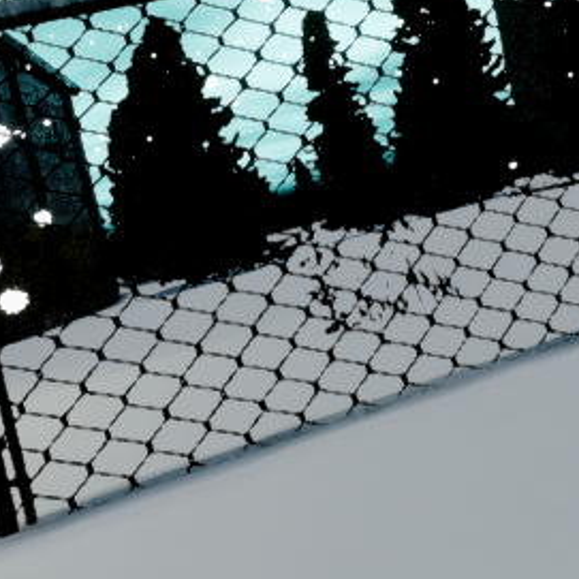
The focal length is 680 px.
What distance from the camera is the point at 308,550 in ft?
4.44

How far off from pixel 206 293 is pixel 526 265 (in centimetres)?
1432

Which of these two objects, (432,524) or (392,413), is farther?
(392,413)

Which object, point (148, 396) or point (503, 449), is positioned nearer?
point (503, 449)

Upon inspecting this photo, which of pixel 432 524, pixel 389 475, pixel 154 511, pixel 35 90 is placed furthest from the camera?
pixel 35 90

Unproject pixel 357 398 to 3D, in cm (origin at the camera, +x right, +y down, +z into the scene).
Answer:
(22, 30, 207)

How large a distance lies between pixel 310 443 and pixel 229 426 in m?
0.57

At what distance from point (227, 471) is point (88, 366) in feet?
20.7

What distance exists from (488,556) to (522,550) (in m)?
0.05

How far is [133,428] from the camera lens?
2.94 metres

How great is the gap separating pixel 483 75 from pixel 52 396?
96.9ft

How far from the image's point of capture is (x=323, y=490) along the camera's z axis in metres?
1.61

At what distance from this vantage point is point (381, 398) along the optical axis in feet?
6.91

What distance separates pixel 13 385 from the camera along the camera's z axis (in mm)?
8527

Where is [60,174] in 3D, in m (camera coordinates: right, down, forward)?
(-14.14, -7.85, 47.23)

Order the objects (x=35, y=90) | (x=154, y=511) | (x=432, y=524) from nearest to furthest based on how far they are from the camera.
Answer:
(x=432, y=524) → (x=154, y=511) → (x=35, y=90)

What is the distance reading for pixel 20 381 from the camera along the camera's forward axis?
29.0ft

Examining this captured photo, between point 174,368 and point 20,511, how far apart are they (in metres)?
2.00

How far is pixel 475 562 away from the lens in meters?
1.07

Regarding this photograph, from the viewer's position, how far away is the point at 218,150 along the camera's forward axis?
129 feet

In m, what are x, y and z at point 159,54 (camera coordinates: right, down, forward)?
(-7.08, -13.27, 38.67)

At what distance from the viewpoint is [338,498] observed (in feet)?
5.07
